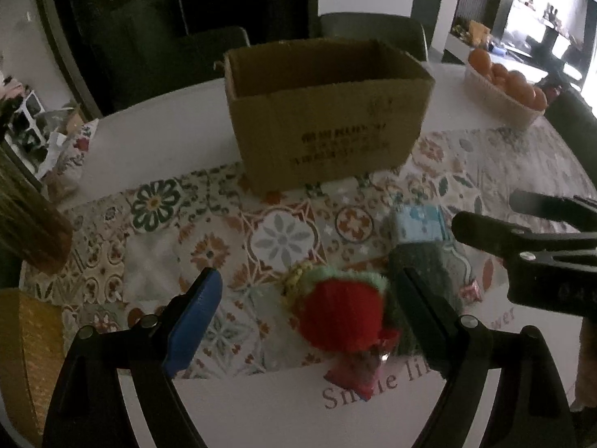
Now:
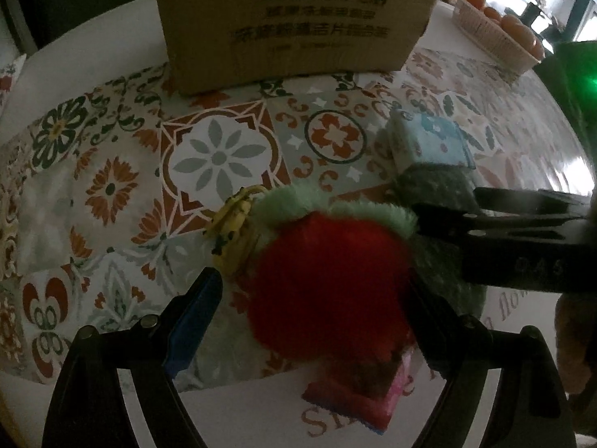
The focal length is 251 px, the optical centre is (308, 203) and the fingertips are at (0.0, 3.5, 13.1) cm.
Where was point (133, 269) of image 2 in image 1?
[228, 303]
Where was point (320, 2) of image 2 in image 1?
[340, 138]
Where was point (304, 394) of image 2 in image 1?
[325, 377]
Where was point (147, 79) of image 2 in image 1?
[225, 176]
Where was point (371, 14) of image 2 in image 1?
[375, 137]
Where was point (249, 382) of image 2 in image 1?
[293, 369]
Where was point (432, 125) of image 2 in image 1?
[418, 213]
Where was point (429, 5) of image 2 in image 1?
[419, 117]
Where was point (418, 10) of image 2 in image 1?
[411, 124]
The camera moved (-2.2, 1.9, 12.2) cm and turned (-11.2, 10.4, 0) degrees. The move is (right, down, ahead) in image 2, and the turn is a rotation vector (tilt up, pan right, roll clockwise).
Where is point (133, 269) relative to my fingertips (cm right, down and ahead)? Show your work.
In image 1: (228, 303)
Lens distortion: too large to triangulate
Estimated depth ≈ 13.2 cm
Right of the camera ≈ -11.6 cm
Down from the camera ≈ 4.3 cm
Offset = (right, down, depth) − fingertips = (-11.6, 4.3, 13.2) − (0.0, 3.5, 13.1) = (-11.6, 0.8, 0.1) cm
Would the fingertips close on that exact spot? no
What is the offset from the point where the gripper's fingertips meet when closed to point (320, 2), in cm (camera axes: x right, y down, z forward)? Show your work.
In image 1: (340, 138)
Lens distortion: too large to triangulate
Estimated depth ≈ 14.0 cm
Right of the camera ≈ 0.9 cm
Down from the camera ≈ -14.8 cm
Offset = (right, down, depth) − fingertips = (0.9, -14.8, 14.0) − (0.0, 3.5, 13.1) = (0.9, -18.3, 0.9) cm
Would the fingertips close on that exact spot? no
